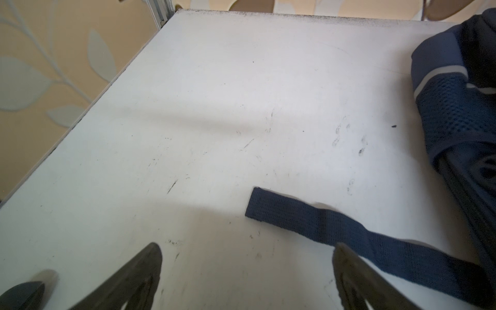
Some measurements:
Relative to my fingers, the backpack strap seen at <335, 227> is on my right.
